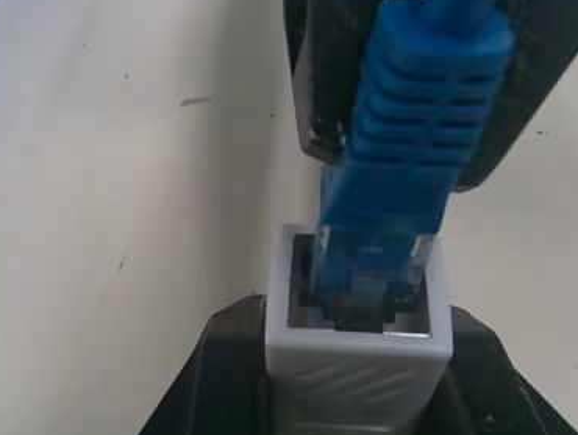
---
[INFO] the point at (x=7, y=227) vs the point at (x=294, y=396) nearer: point at (x=294, y=396)
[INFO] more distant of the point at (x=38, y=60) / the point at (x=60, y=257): point at (x=38, y=60)
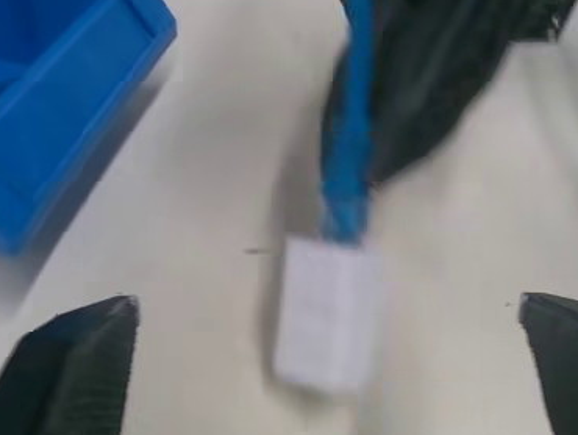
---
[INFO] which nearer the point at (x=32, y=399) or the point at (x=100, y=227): point at (x=32, y=399)
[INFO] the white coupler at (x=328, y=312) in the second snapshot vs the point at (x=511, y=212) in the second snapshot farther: point at (x=511, y=212) in the second snapshot
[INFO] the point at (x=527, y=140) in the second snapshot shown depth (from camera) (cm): 26.2
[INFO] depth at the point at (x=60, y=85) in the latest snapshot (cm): 19.9
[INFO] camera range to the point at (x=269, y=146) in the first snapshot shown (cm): 14.2
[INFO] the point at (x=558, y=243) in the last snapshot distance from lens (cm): 22.1
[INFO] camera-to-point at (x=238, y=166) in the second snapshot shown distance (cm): 23.3
